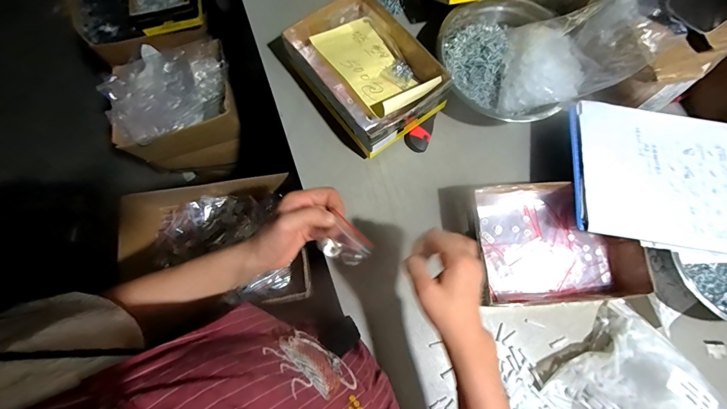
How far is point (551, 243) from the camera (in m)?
0.509
